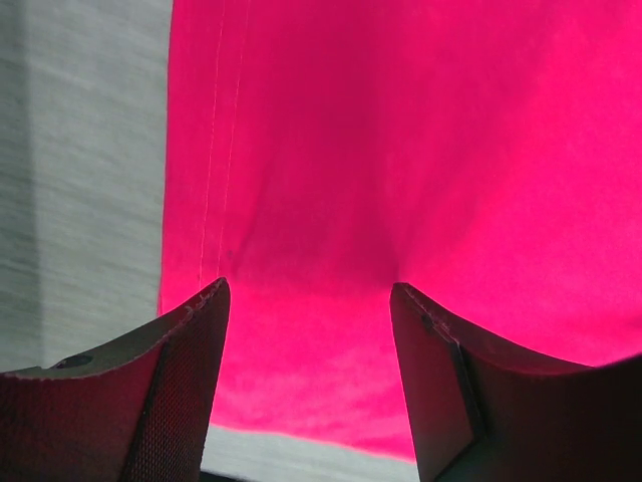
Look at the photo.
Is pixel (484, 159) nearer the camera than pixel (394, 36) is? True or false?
False
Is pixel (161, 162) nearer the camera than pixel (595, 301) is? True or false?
True
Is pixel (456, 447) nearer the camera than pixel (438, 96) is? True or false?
True
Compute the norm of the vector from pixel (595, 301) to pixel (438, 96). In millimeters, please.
Approximately 106 mm
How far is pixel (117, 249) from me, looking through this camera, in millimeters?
Approximately 153 mm
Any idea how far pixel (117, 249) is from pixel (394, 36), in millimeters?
Approximately 125 mm
